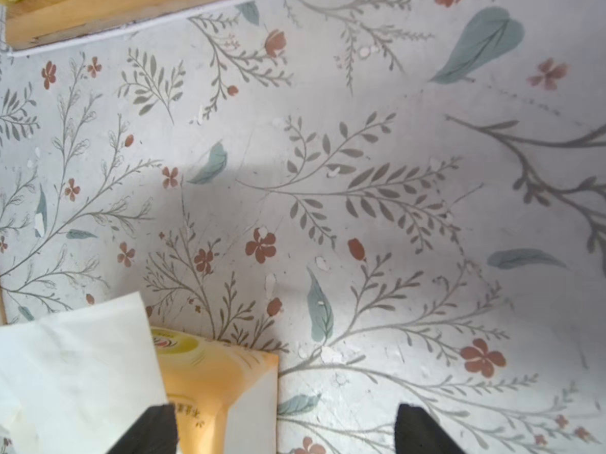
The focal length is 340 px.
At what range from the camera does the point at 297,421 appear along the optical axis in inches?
6.50

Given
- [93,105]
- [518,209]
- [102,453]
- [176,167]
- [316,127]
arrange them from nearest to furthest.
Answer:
[102,453], [518,209], [316,127], [176,167], [93,105]

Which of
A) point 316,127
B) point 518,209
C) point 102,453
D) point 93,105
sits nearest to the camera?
point 102,453

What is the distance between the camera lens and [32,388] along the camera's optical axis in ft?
0.37

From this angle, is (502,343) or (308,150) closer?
(502,343)

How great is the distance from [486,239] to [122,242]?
196 millimetres

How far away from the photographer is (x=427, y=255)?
14.7cm

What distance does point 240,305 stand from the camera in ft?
0.58

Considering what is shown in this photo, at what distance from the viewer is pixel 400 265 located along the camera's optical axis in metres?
0.15

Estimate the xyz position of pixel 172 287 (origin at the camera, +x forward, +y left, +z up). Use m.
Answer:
(0.193, 0.076, -0.033)

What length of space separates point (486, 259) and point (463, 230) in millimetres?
14

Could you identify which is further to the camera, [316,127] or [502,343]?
[316,127]

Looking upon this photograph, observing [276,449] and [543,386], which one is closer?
[543,386]

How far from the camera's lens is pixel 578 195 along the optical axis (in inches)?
5.10

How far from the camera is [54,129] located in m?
0.23

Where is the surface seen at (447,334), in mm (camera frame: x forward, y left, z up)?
(143, -59, -41)

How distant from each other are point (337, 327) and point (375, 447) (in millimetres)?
51

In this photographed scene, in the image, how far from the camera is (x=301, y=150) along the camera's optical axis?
0.17 metres

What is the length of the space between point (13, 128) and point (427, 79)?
0.29 m

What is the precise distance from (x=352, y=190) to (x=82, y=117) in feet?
0.62

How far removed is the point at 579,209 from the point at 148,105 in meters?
0.21

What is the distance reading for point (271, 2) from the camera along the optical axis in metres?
0.17

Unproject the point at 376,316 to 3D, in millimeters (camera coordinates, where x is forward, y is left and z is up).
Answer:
(153, -32, -37)
